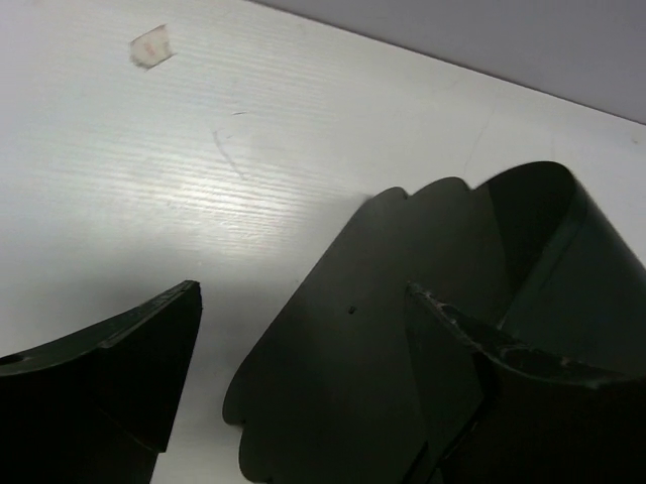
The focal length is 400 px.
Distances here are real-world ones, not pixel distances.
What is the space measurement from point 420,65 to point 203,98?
0.187 meters

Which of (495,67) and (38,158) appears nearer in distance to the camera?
(38,158)

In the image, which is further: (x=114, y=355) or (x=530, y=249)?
(x=530, y=249)

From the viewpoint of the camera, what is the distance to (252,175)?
0.946 feet

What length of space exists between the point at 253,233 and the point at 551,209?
0.632 ft

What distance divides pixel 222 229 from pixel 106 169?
83mm

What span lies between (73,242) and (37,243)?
0.019 m

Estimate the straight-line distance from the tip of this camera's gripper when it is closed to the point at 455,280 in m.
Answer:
0.073

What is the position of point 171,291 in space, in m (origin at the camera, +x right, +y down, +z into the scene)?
(-0.047, 0.015, 0.130)

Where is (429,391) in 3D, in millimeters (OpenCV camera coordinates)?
(33, 43, 115)

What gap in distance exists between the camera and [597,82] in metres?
0.360

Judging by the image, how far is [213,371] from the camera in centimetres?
28.2

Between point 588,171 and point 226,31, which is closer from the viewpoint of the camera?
point 226,31

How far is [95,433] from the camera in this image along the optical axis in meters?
0.080

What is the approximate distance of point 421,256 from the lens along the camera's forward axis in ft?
0.704

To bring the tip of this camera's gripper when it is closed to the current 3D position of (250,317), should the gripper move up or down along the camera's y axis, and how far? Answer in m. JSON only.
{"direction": "down", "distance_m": 0.035}

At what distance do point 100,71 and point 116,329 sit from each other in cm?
22.2

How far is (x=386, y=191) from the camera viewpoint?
319mm

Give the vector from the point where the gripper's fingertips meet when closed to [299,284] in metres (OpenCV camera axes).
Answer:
(-0.007, 0.013, 0.154)

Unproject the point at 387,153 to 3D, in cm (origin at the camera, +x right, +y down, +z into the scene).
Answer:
(5.9, -7.6, 32.8)

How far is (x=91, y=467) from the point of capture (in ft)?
0.265

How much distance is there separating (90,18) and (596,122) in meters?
0.474

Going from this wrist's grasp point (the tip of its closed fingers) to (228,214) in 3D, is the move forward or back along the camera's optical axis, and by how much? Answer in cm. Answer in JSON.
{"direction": "forward", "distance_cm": 13.3}

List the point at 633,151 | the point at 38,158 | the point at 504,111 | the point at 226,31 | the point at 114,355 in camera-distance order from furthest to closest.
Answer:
the point at 633,151 > the point at 504,111 > the point at 226,31 > the point at 38,158 > the point at 114,355

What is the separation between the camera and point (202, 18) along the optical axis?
10.72 inches

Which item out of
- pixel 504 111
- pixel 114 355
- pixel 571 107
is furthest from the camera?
pixel 571 107

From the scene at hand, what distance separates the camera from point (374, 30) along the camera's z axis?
31.4 centimetres
